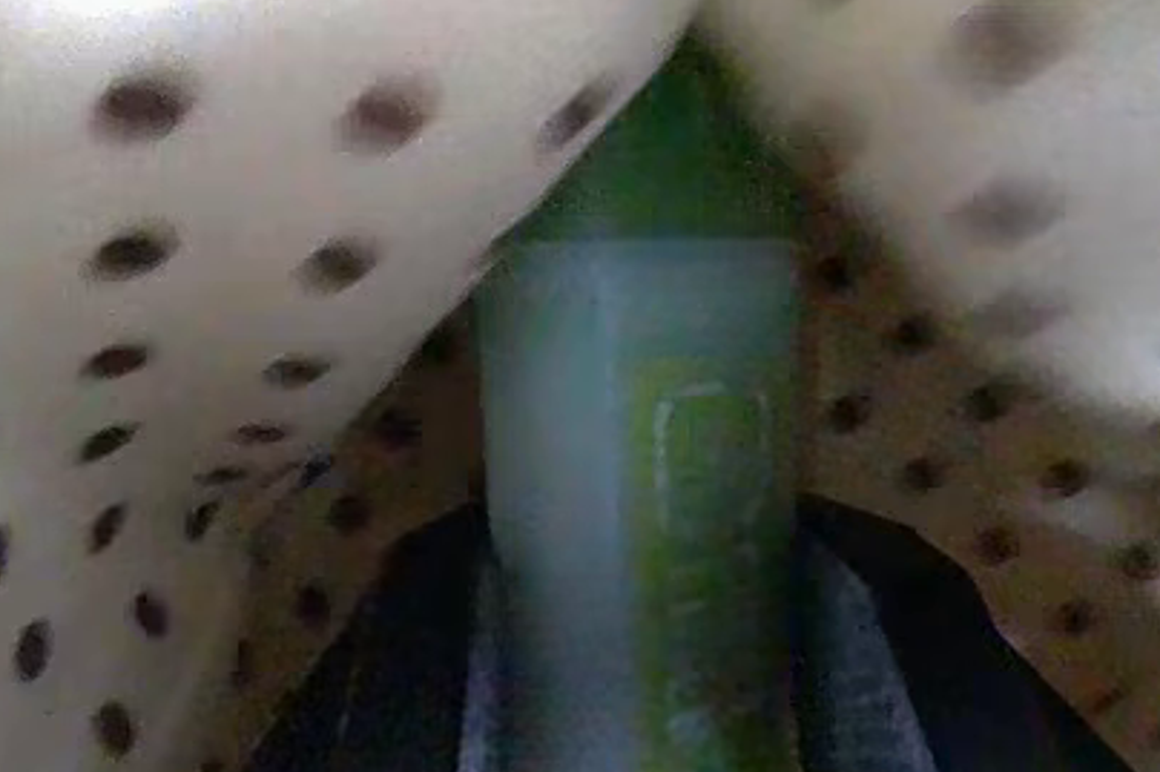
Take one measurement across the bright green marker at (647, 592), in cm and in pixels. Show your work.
Physical size ≈ 2.3 cm
Edges: (480, 592), (785, 592)
Size in pixels = 785 - 480 = 305 px
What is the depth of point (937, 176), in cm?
6.9
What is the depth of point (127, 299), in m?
0.065
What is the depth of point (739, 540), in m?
0.084
